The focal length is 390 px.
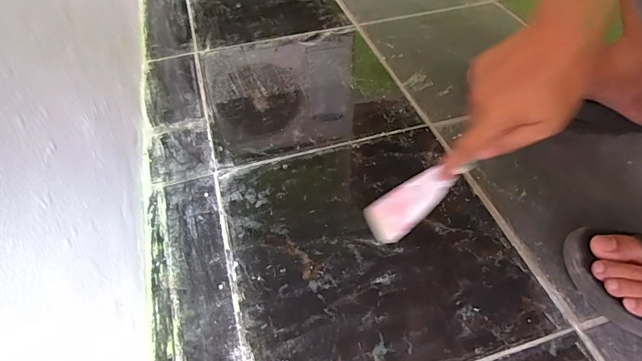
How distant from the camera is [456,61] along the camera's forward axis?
640 millimetres

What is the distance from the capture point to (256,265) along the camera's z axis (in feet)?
1.348

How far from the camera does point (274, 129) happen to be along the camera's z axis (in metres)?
0.547

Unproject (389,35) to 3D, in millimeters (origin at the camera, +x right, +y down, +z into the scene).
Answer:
(124, -264, 703)

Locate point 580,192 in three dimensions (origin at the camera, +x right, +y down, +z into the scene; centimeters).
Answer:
(30.9, 1.5, 46.0)

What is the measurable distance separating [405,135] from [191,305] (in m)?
0.343

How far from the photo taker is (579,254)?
1.265ft

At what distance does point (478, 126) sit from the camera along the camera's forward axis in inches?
13.75

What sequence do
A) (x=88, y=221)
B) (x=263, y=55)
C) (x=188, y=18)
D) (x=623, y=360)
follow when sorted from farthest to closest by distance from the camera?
(x=188, y=18) → (x=263, y=55) → (x=623, y=360) → (x=88, y=221)

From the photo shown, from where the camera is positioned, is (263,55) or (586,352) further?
(263,55)

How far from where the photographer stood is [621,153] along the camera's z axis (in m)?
0.495

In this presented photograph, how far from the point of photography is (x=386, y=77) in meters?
0.623

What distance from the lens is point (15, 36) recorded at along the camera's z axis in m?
0.273

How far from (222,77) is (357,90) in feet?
0.720

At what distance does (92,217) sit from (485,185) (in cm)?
41.8

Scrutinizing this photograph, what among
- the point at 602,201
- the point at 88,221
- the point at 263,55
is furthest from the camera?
the point at 263,55

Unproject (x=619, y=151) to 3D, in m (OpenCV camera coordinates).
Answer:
(0.384, -0.038, 0.498)

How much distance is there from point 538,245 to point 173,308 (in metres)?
0.386

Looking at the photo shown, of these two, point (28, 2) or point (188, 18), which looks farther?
point (188, 18)

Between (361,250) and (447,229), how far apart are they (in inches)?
3.96

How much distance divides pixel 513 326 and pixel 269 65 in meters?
0.512

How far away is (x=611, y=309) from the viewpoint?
14.11 inches

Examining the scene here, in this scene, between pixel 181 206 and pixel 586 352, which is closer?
pixel 586 352
